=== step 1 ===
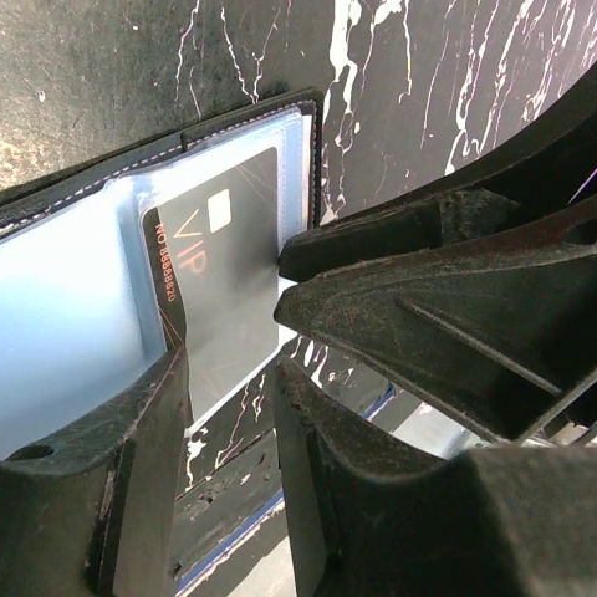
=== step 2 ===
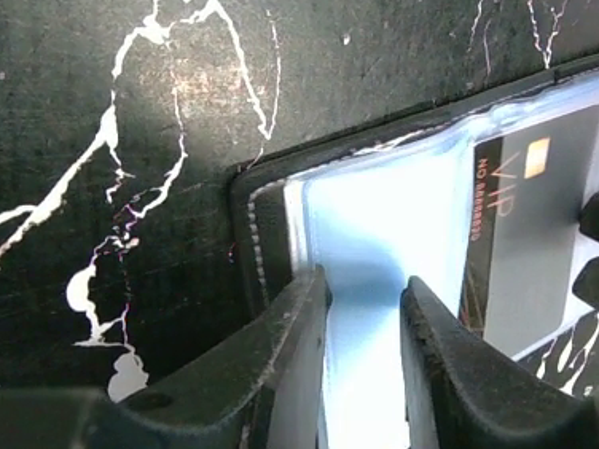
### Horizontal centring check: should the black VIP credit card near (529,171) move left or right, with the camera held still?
Left

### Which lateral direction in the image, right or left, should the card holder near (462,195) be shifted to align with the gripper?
Left

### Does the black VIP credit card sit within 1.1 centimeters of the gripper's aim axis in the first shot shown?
Nope

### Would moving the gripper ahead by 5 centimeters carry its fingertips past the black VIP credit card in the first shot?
Yep

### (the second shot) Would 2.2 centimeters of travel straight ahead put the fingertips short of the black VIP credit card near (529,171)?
Yep

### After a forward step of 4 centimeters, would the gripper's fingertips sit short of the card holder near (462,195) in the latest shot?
Nope

